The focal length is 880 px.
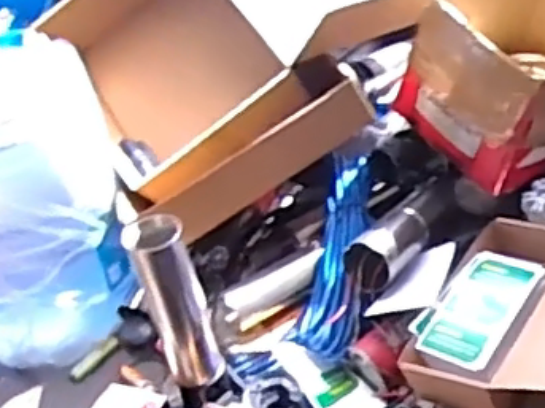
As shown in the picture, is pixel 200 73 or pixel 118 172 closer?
pixel 118 172

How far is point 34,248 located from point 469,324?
573 mm

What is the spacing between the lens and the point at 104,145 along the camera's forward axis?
133.0cm

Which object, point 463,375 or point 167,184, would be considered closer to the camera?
point 463,375

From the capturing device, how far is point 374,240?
1181 mm

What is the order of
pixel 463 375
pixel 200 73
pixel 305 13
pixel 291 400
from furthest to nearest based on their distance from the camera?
pixel 200 73, pixel 305 13, pixel 291 400, pixel 463 375

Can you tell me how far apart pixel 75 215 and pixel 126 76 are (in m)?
0.335

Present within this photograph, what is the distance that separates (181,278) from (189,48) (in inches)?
22.23

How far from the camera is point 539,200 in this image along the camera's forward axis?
3.653ft

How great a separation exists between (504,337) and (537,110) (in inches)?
12.85

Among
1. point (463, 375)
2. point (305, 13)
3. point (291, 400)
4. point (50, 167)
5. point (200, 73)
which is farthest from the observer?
point (200, 73)

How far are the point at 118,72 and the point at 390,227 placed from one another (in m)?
0.556

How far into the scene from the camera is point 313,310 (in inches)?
48.31

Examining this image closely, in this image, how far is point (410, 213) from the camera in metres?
1.262

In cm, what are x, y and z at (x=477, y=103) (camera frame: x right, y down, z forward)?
(27.9, -13.7, 118.2)

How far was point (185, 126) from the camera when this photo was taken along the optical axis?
158.8cm

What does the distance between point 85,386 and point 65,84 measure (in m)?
0.429

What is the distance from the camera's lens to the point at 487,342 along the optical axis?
103.7 cm

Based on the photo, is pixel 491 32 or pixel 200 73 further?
pixel 200 73

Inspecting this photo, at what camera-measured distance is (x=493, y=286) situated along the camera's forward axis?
109.7cm

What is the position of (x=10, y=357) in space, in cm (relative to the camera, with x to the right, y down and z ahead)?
(-37.0, 22.4, 137.2)

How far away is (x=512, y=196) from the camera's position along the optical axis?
1.220m

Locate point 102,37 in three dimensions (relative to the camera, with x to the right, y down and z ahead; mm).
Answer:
(-258, -262, 1474)
